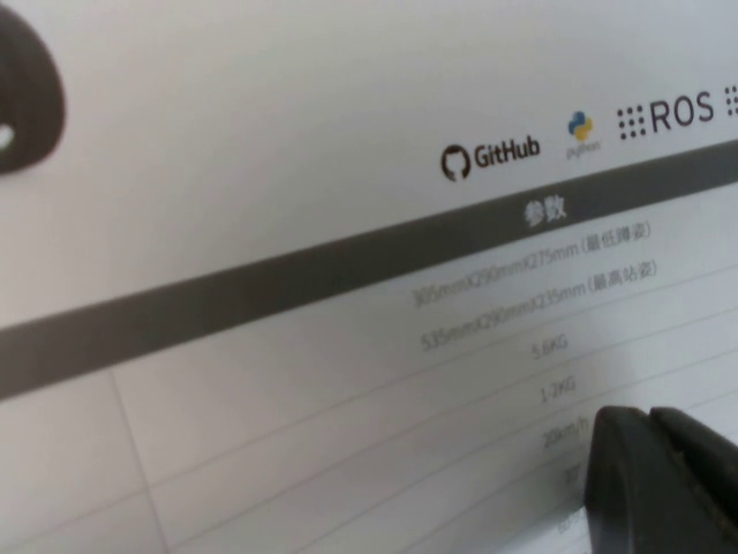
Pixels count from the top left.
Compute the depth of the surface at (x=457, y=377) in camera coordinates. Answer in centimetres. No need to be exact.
~13 centimetres
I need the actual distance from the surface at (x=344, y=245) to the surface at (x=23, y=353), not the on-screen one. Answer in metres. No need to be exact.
~0.05 metres
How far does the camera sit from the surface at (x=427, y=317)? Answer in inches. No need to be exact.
~5 inches
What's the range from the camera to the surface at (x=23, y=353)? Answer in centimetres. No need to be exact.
~10 centimetres
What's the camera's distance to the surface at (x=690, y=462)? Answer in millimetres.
~93 millimetres
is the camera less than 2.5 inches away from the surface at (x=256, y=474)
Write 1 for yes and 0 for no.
0
